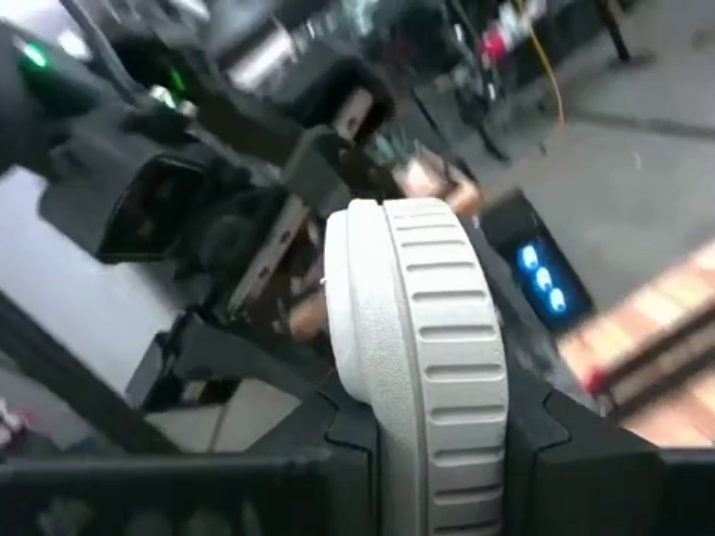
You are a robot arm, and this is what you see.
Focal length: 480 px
Pixel (200, 244) sits 0.21 m from the camera.
The depth of pixel (233, 137) is 0.20 m.
The depth of pixel (441, 90) is 4.41 m.
Looking at pixel (624, 161) and pixel (525, 475), what sits nearer the lens is pixel (525, 475).
